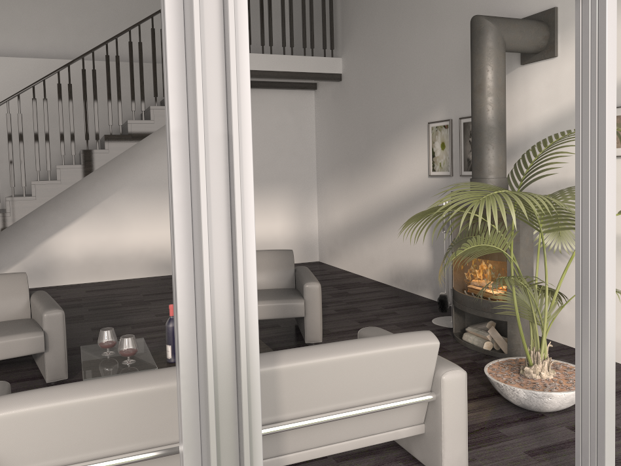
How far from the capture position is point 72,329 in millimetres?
5577

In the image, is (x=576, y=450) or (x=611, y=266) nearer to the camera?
(x=611, y=266)

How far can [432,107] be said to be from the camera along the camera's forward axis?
6121mm

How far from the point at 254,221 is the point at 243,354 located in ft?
1.27

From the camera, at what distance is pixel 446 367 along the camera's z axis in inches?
106

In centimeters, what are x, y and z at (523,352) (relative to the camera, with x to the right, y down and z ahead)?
(158, 88, 435)

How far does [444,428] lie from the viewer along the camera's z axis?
8.76ft

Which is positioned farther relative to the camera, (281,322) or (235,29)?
(281,322)

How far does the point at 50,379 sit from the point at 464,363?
297 cm

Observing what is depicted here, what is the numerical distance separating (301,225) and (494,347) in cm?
487

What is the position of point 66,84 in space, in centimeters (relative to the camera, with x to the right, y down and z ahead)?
(-324, -197, 760)

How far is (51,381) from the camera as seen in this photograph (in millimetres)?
4090

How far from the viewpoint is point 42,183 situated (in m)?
6.70

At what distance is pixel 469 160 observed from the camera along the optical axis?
560 cm

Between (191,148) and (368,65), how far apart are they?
6.05m

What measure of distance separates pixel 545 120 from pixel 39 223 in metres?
6.27

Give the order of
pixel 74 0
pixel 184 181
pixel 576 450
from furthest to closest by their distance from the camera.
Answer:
pixel 74 0, pixel 576 450, pixel 184 181

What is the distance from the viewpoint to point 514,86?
499 centimetres

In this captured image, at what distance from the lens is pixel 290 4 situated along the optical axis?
7.66 meters

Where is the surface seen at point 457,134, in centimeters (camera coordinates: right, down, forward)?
(147, -99, 577)

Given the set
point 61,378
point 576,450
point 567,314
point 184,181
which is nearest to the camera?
point 184,181

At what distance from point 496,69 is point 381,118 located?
9.19 ft

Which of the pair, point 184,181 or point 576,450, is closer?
point 184,181
